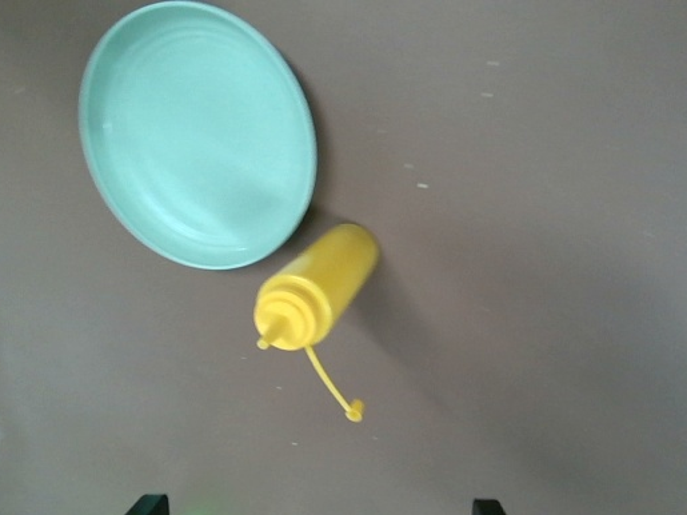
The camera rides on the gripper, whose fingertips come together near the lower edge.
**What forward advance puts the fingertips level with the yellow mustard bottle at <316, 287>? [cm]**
Still 15.2 centimetres.

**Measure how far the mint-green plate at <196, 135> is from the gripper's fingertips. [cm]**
35.4 centimetres in a straight line.

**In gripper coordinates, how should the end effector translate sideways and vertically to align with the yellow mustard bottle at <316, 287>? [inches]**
Move the gripper 0.5 inches to the left and 2.5 inches up.

